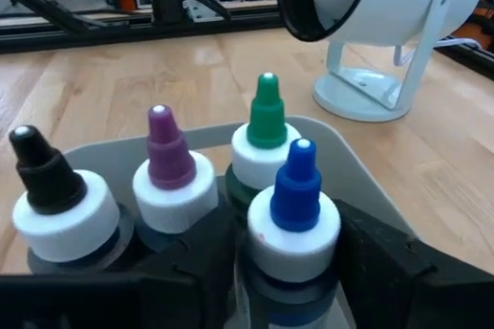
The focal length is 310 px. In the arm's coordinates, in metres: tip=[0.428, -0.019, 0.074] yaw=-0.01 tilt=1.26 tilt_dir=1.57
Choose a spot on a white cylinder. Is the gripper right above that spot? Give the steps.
White cylinder: pixel (65, 234)
Going straight down, the gripper lands at: (278, 321)
Gap right in the picture ~ -0.065 m
Gap up in the picture ~ -0.018 m (measured in the arm's xy plane; from this camera angle, the point appears above the landing spot)
Picture right, in the arm's axes = (cos(yaw), sin(yaw)) = (cos(-0.01), sin(-0.01)) = (1.000, -0.010)
Picture up, in the arm's axes = (-sin(yaw), cos(yaw)) = (0.010, 1.000)
Move = gap right * picture right + gap up * picture up = -0.065 * (1.000, -0.010) + (-0.018) * (0.010, 1.000) = (-0.065, -0.017) m
Target = tip + move = (0.428, -0.019) + (-0.065, -0.017) = (0.363, -0.036) m
Length of the move = sqrt((-0.065)**2 + (-0.017)**2) = 0.067 m
Lined up (within 0.02 m)? 0.067 >= 0.02, so no
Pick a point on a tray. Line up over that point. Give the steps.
Tray: pixel (350, 185)
Going straight down, the gripper lands at: (278, 321)
Gap right in the picture ~ 0.032 m
Gap up in the picture ~ 0.024 m
Picture right, in the arm's axes = (cos(yaw), sin(yaw)) = (cos(-0.01), sin(-0.01)) = (1.000, -0.010)
Picture up, in the arm's axes = (-sin(yaw), cos(yaw)) = (0.010, 1.000)
Move = gap right * picture right + gap up * picture up = 0.032 * (1.000, -0.010) + 0.024 * (0.010, 1.000) = (0.032, 0.024) m
Target = tip + move = (0.428, -0.019) + (0.032, 0.024) = (0.460, 0.005) m
Length of the move = sqrt(0.032**2 + 0.024**2) = 0.040 m
Lined up to begin with (within 0.02 m)? 0.040 >= 0.02, so no
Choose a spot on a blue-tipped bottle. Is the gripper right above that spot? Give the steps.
Blue-tipped bottle: pixel (286, 277)
Going straight down, the gripper lands at: (278, 321)
Gap right in the picture ~ -0.001 m
Gap up in the picture ~ -0.027 m (measured in the arm's xy plane; from this camera angle, the point appears above the landing spot)
Picture right, in the arm's axes = (cos(yaw), sin(yaw)) = (cos(-0.01), sin(-0.01)) = (1.000, -0.010)
Picture up, in the arm's axes = (-sin(yaw), cos(yaw)) = (0.010, 1.000)
Move = gap right * picture right + gap up * picture up = -0.001 * (1.000, -0.010) + (-0.027) * (0.010, 1.000) = (-0.001, -0.027) m
Target = tip + move = (0.428, -0.019) + (-0.001, -0.027) = (0.427, -0.046) m
Length of the move = sqrt((-0.001)**2 + (-0.027)**2) = 0.027 m
Lined up (within 0.02 m)? 0.027 >= 0.02, so no
